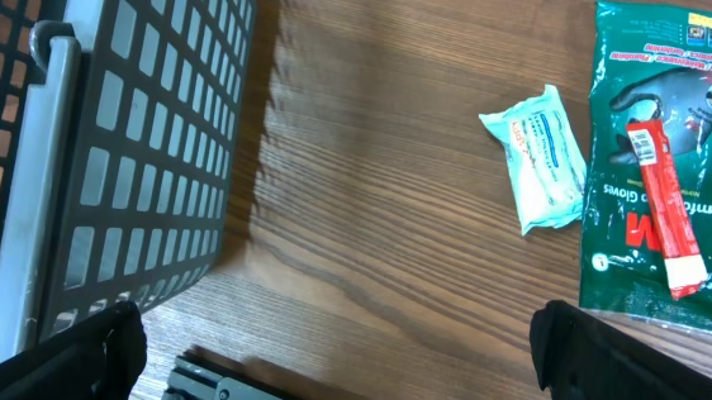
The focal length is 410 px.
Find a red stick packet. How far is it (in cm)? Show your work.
Pixel: (686, 266)
Edge pixels: (645, 122), (691, 293)
Size in pixels = √((691 − 645)² + (293 − 122)²) = 177 px
Actual size ≈ 15.2 cm
Depth = focal length × actual size / size in pixels = 410 × 15.2 / 177 = 35.2 cm
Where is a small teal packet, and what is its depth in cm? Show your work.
Pixel: (530, 127)
Edge pixels: (519, 103), (563, 224)
Size in pixels = √((563 − 519)² + (224 − 103)²) = 129 px
Actual size ≈ 11.5 cm
Depth = focal length × actual size / size in pixels = 410 × 11.5 / 129 = 36.6 cm
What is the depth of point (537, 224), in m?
0.36
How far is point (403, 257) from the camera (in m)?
0.40
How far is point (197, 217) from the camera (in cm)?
32.3
